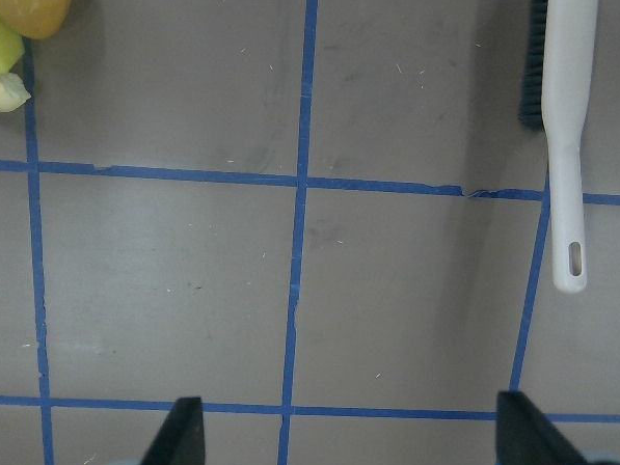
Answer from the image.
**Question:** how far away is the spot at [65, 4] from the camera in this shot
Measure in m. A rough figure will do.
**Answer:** 0.38 meters.

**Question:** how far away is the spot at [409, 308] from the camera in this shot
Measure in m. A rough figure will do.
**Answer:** 0.48 meters.

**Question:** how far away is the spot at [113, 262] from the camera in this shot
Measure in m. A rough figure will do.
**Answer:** 0.46 meters.

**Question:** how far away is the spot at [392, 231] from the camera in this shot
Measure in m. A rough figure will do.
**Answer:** 0.46 meters.

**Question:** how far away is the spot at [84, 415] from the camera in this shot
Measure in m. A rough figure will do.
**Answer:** 0.50 meters.

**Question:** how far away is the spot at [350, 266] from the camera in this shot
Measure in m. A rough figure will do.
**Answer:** 0.47 meters.

